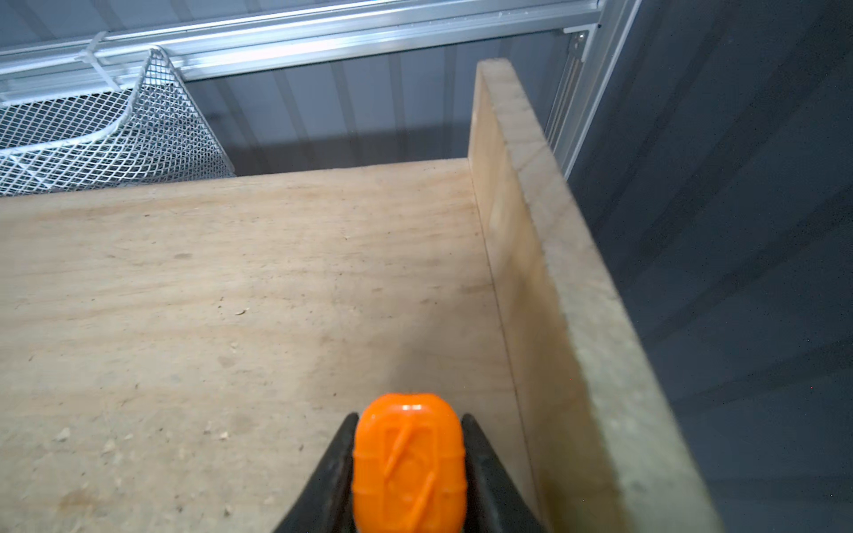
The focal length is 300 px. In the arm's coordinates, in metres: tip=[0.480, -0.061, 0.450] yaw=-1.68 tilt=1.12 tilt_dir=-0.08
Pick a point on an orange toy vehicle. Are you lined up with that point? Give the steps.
Orange toy vehicle: at (409, 460)
Spot straight below the gripper: (407, 429)
Offset right in the image ~ 0.003 m
Offset up in the image ~ -0.010 m
Image right, in the arm's axes = (cos(yaw), sin(yaw)) = (cos(-1.68), sin(-1.68)) = (-0.109, -0.994)
Image up, in the arm's axes = (-sin(yaw), cos(yaw)) = (0.994, -0.109)
Move = offset right * image right + offset up * image up = 0.003 * (-0.109, -0.994) + (-0.010) * (0.994, -0.109) = (-0.010, -0.002) m
Goal = tip + move = (0.480, -0.061) + (-0.010, -0.002) = (0.470, -0.063) m
Distance to move = sqrt((-0.010)**2 + (-0.002)**2) = 0.010 m
Lined up (within 0.02 m)? 0.010 < 0.02, so yes
